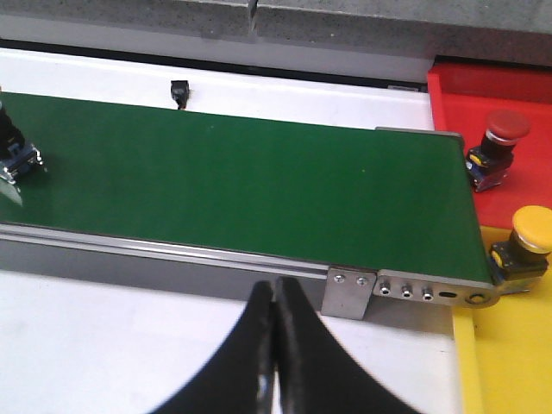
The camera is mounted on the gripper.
(1) Depth estimate for the point at [105, 185], please.
A) 336 millimetres
B) 1497 millimetres
C) 709 millimetres
Solution: A
(2) How long would a straight line from the point at [322, 297] to the point at [288, 210] be?
A) 69 millimetres
B) 45 millimetres
Solution: A
(3) Can you measure the point at [455, 344] to the point at [548, 340]?
A) 59 millimetres
B) 40 millimetres
C) 87 millimetres
D) 129 millimetres
Solution: C
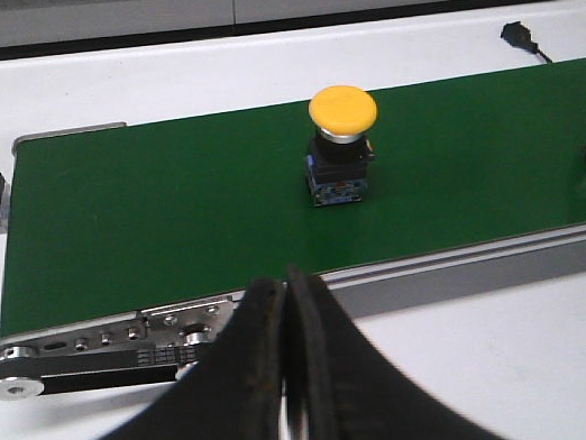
(4) Depth estimate for the point at [218, 402], please.
A) 71 millimetres
B) 102 millimetres
Solution: A
(5) How long would a straight line from the point at [412, 159] to the point at [218, 402] be?
A) 503 millimetres
B) 330 millimetres
Solution: B
(6) Can you measure the point at [505, 406] to the point at [501, 208]?
A) 123 millimetres
B) 71 millimetres
Solution: A
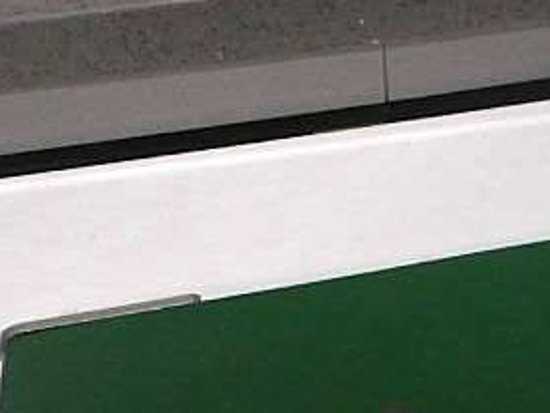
(7) Depth estimate for the point at [151, 151], please.
A) 291 millimetres
B) 580 millimetres
C) 1158 millimetres
D) 146 millimetres
Solution: B
(8) How long would a straight line from the point at [36, 76] to the point at [151, 151] be?
A) 308 millimetres
B) 154 millimetres
C) 39 millimetres
D) 77 millimetres
Solution: D
(9) Can you measure the point at [525, 134] to the point at [193, 143]?
A) 75 millimetres
B) 120 millimetres
C) 307 millimetres
D) 192 millimetres
Solution: D
